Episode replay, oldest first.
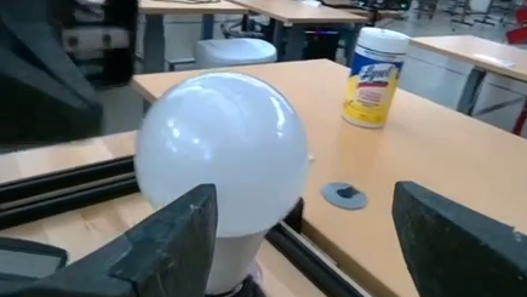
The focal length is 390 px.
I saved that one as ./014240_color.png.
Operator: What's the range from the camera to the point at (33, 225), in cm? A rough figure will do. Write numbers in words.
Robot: forty-eight centimetres
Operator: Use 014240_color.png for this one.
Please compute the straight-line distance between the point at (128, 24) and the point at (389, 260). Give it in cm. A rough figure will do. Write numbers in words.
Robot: forty-three centimetres
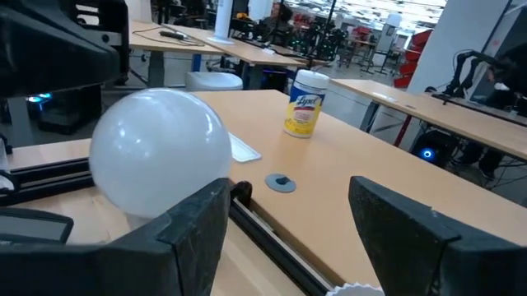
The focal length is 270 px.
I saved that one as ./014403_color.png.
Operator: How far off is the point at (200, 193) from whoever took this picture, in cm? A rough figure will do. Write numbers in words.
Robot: nine centimetres
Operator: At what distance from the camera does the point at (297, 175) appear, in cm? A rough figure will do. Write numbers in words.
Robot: sixty-seven centimetres
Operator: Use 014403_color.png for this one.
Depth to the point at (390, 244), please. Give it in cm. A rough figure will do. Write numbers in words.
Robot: eight centimetres
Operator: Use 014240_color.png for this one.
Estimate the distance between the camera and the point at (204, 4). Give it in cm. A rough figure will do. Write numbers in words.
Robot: one hundred ninety-eight centimetres
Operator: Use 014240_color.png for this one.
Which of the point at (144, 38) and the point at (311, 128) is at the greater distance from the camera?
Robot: the point at (144, 38)
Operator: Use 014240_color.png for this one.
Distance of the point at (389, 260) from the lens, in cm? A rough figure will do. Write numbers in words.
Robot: fifty centimetres
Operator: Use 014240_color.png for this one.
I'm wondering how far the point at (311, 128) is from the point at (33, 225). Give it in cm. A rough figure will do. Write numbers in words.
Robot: fifty-six centimetres
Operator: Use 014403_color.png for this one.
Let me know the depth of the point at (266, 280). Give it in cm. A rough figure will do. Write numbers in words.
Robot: thirty-eight centimetres
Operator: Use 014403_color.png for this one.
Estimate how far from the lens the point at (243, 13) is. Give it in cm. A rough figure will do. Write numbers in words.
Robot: three hundred seventy-five centimetres
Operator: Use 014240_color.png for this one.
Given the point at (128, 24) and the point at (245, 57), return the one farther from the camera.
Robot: the point at (245, 57)
